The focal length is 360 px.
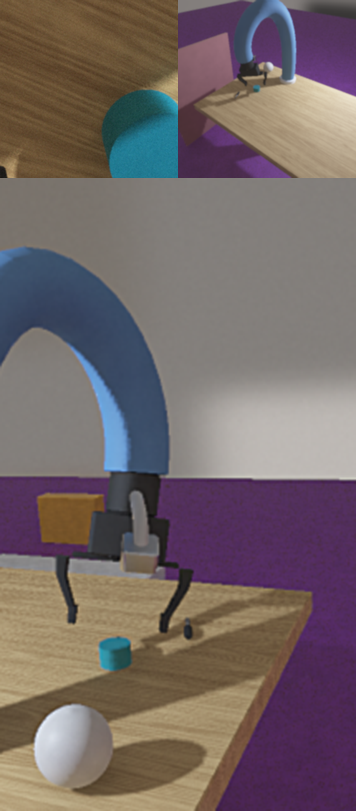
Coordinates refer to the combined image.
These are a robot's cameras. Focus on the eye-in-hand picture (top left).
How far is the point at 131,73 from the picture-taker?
14.4cm

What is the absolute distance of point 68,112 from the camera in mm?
147

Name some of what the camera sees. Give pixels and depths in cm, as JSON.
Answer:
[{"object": "cylinder", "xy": [151, 145], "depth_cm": 12.9}]

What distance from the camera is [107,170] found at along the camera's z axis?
0.159m

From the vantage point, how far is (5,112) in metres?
0.145

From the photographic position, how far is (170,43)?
0.141 metres

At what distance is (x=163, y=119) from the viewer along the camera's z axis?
0.412ft

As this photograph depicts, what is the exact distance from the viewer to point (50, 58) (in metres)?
0.139

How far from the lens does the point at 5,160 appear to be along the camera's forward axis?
15.2 centimetres
